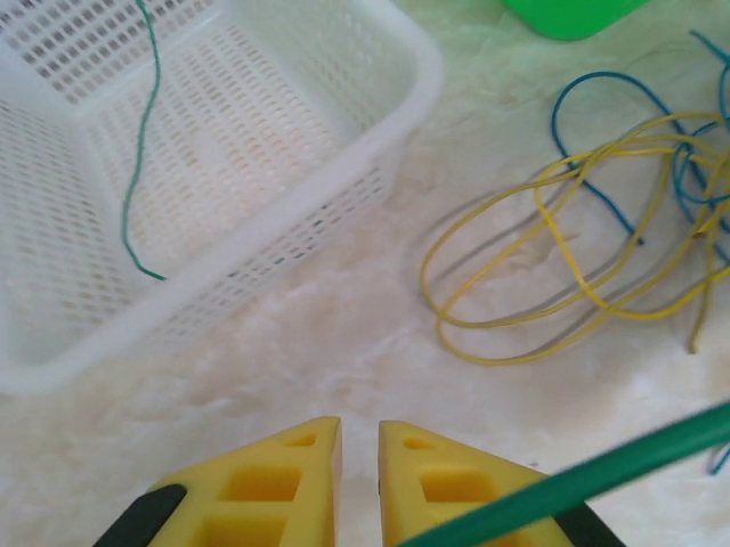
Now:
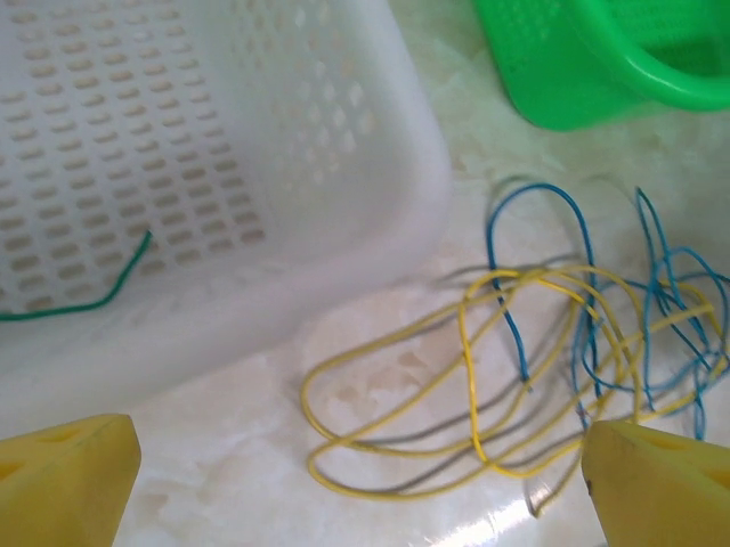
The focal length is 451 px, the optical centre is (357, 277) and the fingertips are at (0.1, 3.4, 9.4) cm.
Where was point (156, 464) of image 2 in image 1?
[337, 368]
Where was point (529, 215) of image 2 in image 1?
[592, 108]
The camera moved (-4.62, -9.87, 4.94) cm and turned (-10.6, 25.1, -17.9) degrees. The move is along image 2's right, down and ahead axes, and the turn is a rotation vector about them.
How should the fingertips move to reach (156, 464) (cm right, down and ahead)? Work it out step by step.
In image 1: (337, 368)
Lens distortion: small
With the camera's turn undone = (337, 368) rotated by (10.6, -25.1, 17.9) degrees = (108, 244)
Parallax in y = 244 − 464 = -220 px
Pixels from centre = 244 − 277 = -33 px
Depth = (focal length × move down − pixels from centre × move ahead) ÷ parallax = (451 × (-9.87) − (-33) × 4.94) ÷ (-220) = (-4451.37 − (-163.02)) ÷ (-220) = -4288.35 ÷ (-220) = 19.5 cm
Right of the camera ≈ -8.8 cm
Down from the camera ≈ 8.2 cm
From the fingertips = (right, down, depth) − fingertips = (-8.8, 8.2, 19.5) − (0.1, 3.4, 9.4) = (-8.9, 4.8, 10.1) cm
Between the fingers? no
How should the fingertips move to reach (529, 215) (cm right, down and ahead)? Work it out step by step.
In image 1: (592, 108)
Lens distortion: small
With the camera's turn undone = (592, 108) rotated by (10.6, -25.1, 17.9) degrees = (435, 85)
Parallax in y = 85 − 215 = -130 px
Pixels from centre = 85 − 277 = -192 px
Depth = (focal length × move down − pixels from centre × move ahead) ÷ parallax = (451 × (-9.87) − (-192) × 4.94) ÷ (-130) = (-4451.37 − (-948.48)) ÷ (-130) = -3502.89 ÷ (-130) = 26.9 cm
Right of the camera = (x − centre x) × depth ÷ focal length = (529 − 357) × 26.9 ÷ 451 = 10.3 cm
Down from the camera = (y − centre y) × depth ÷ focal length = (215 − 277) × 26.9 ÷ 451 = -3.7 cm
From the fingertips = (right, down, depth) − fingertips = (10.3, -3.7, 26.9) − (0.1, 3.4, 9.4) = (10.2, -7.1, 17.5) cm
Between the fingers? no
